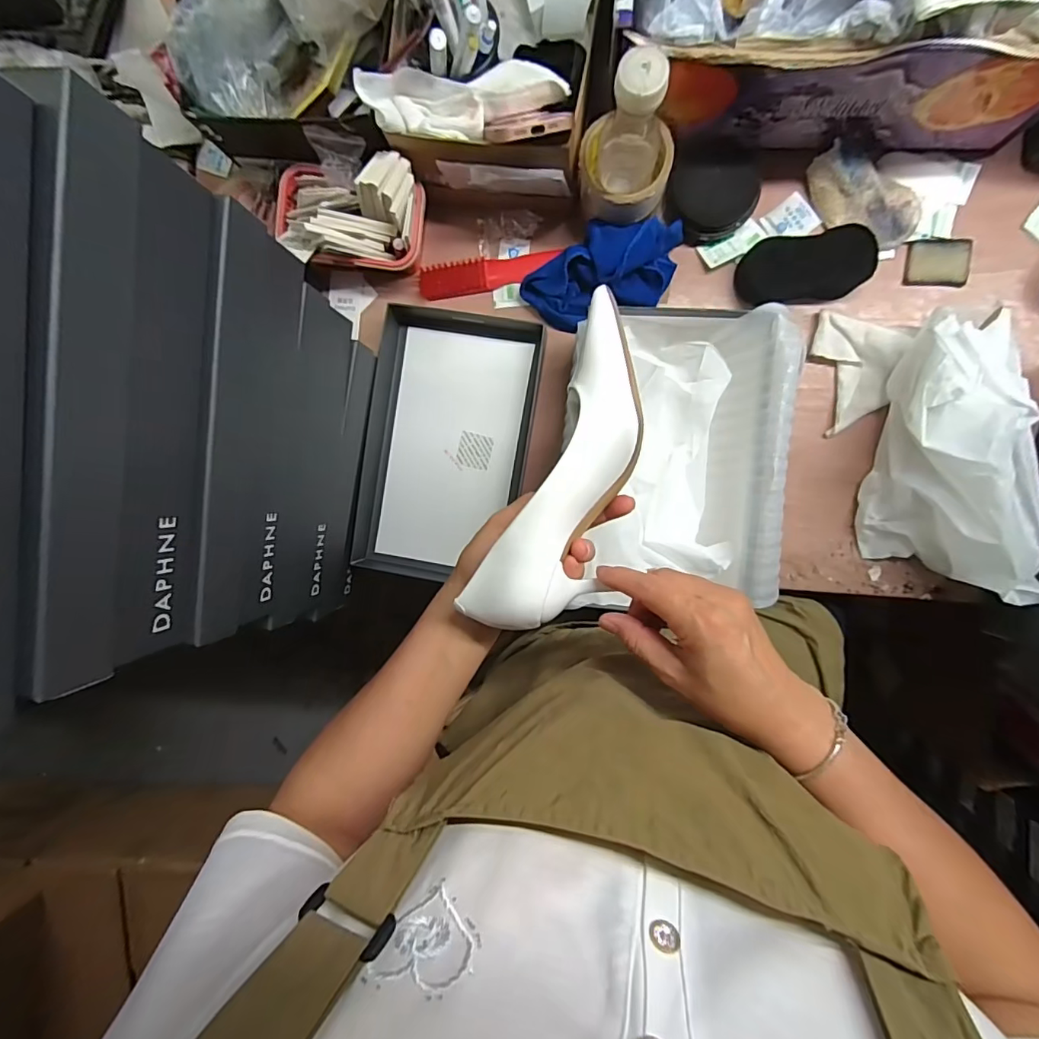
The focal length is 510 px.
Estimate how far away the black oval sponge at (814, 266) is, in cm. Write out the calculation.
Edge pixels: (733, 280), (878, 257)
Actual span ≈ 15.4 cm
Span in pixels = √((878 − 733)² + (280 − 257)²) = 147 px
Depth = focal length × actual span / span in pixels = 510 × 15.4 / 147 = 53.4 cm
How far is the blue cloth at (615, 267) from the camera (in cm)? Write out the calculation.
Edge pixels: (519, 293), (683, 241)
Actual span ≈ 18.6 cm
Span in pixels = √((683 − 519)² + (293 − 241)²) = 172 px
Depth = focal length × actual span / span in pixels = 510 × 18.6 / 172 = 55.2 cm
